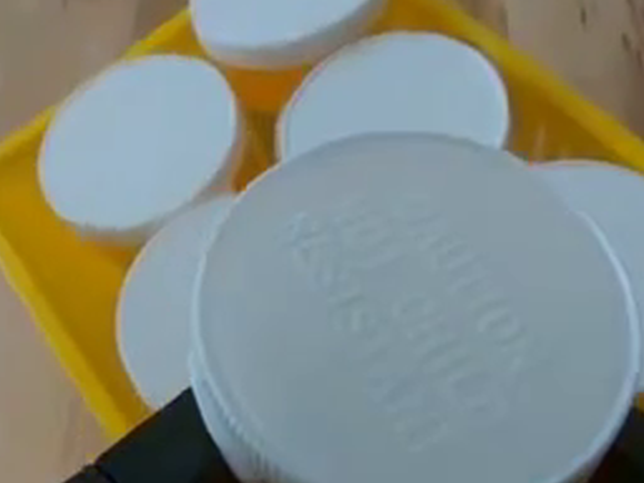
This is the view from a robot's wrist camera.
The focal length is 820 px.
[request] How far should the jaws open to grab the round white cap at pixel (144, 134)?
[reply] ~1.7 in
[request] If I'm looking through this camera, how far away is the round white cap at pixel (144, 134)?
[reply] ~6.7 in
